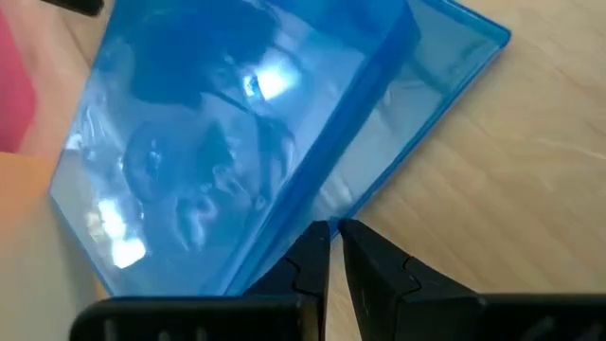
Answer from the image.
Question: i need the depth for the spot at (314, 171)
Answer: ~11.5 centimeters

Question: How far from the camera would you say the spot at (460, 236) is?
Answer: ~9.7 centimeters

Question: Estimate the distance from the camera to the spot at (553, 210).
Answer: ~8.6 centimeters

